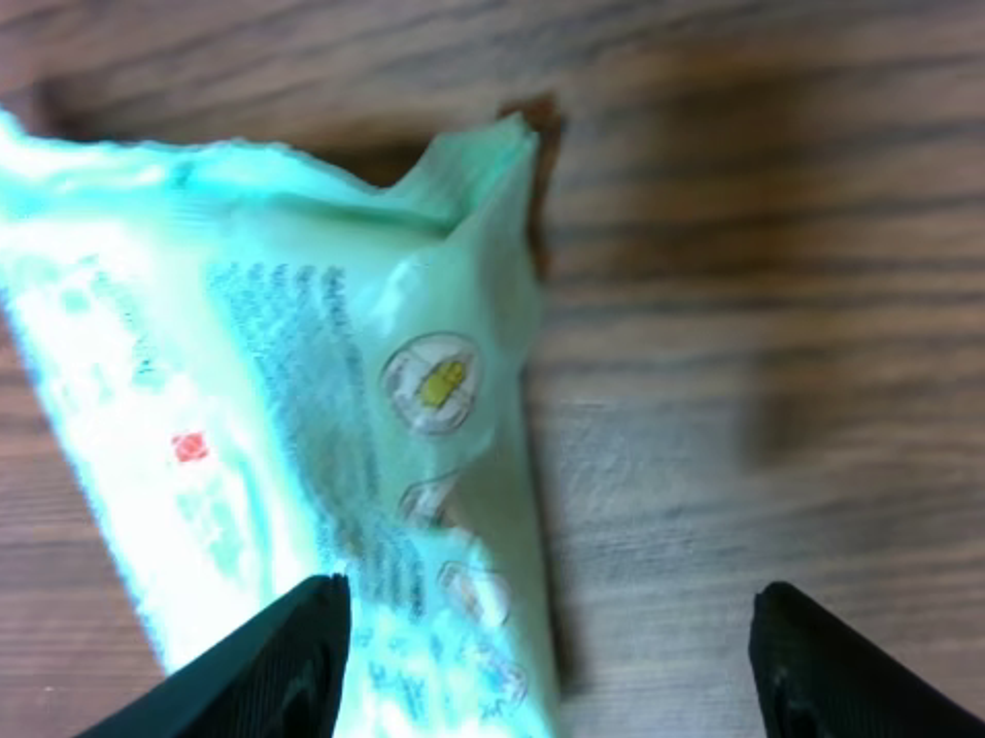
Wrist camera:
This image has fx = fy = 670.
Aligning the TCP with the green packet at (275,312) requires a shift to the left.
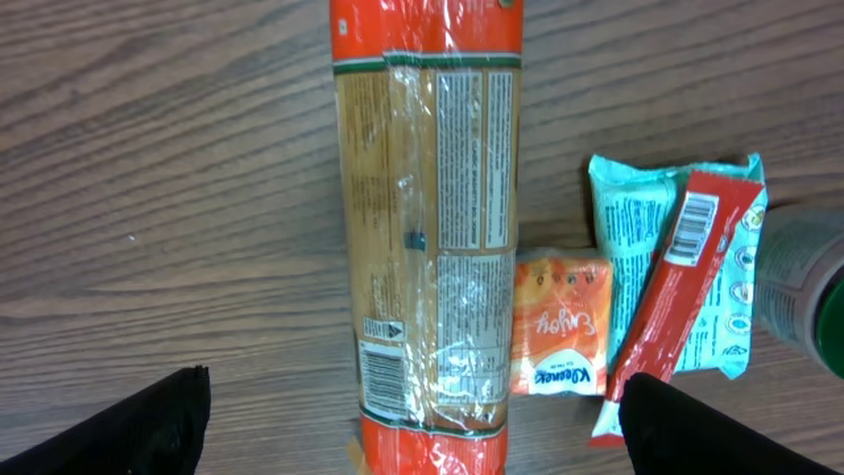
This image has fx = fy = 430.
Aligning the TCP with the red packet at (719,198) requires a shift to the right.
